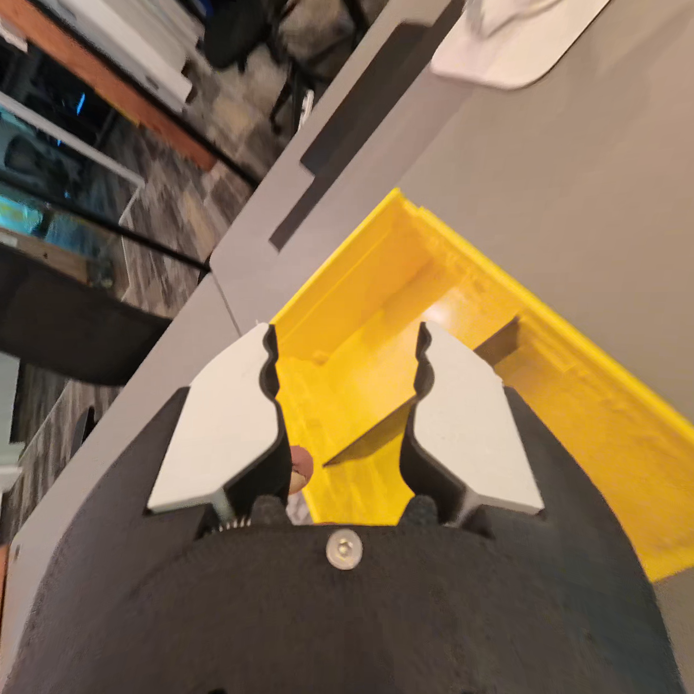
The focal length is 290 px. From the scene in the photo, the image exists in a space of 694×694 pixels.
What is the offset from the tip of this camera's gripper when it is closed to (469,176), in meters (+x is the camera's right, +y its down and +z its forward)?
(0.136, -0.179, 0.182)

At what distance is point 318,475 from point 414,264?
231 millimetres

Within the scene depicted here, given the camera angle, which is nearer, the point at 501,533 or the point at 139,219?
the point at 501,533

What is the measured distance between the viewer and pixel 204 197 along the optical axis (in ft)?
7.631

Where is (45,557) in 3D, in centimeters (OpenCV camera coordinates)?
(-80.6, 56.2, 77.9)

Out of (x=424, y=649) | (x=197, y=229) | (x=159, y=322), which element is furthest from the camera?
(x=197, y=229)

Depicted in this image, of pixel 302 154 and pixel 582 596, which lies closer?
pixel 582 596

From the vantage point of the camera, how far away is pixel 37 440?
3361mm

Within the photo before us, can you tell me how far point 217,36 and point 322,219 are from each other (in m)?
1.578

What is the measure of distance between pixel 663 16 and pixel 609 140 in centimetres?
11.5

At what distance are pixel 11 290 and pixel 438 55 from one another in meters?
1.045

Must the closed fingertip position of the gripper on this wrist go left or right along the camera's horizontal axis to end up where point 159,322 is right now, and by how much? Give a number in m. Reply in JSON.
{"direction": "left", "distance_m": 0.544}

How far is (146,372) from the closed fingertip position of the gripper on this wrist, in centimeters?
71.4

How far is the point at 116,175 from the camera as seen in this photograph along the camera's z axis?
400.9cm

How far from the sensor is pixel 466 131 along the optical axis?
33.8 cm

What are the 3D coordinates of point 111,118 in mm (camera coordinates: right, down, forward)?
(-3644, -3532, 4498)

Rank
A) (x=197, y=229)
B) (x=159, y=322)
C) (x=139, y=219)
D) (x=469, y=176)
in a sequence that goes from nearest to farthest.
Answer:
1. (x=469, y=176)
2. (x=159, y=322)
3. (x=197, y=229)
4. (x=139, y=219)

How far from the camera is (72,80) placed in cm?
400.0

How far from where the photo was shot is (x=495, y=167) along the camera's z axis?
30.9 centimetres

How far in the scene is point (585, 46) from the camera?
0.935ft

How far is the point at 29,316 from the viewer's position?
786 millimetres

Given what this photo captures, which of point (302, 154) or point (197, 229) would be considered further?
point (197, 229)

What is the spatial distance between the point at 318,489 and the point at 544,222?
0.312 meters

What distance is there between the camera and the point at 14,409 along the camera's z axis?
166.23 inches

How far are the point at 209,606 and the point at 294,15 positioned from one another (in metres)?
3.312

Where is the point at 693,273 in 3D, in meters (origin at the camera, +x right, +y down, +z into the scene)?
(0.248, -0.053, 0.209)

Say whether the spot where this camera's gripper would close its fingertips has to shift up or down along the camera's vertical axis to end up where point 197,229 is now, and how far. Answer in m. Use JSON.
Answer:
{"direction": "up", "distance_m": 0.899}
